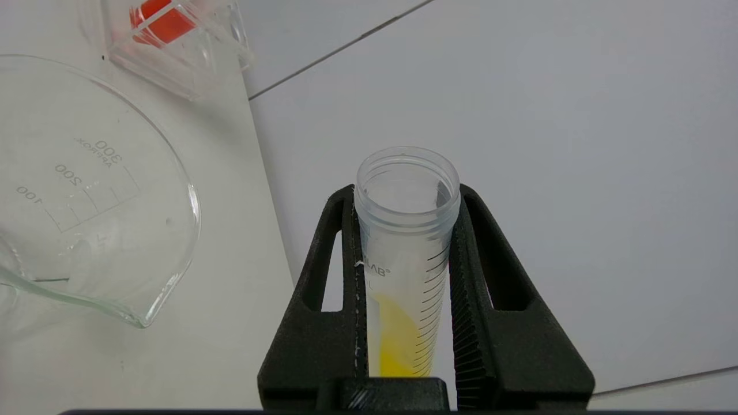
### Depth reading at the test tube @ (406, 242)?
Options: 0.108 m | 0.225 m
0.108 m

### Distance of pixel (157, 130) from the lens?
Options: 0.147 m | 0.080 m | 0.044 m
0.147 m

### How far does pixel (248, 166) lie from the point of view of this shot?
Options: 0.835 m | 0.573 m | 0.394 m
0.394 m

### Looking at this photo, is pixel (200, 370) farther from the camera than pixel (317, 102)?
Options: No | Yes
No

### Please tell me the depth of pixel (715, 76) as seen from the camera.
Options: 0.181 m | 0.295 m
0.295 m

